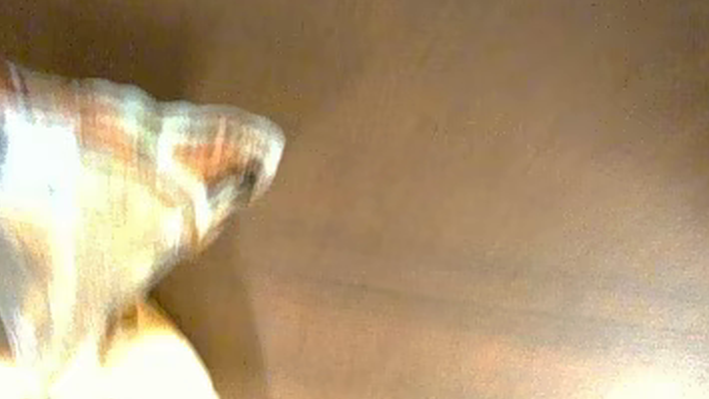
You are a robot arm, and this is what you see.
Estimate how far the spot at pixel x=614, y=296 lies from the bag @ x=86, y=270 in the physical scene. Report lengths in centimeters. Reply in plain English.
roughly 25.8 centimetres
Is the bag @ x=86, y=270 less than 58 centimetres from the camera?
Yes.
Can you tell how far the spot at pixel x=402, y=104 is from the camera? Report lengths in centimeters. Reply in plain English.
The camera is 32.1 centimetres from the spot at pixel x=402, y=104.
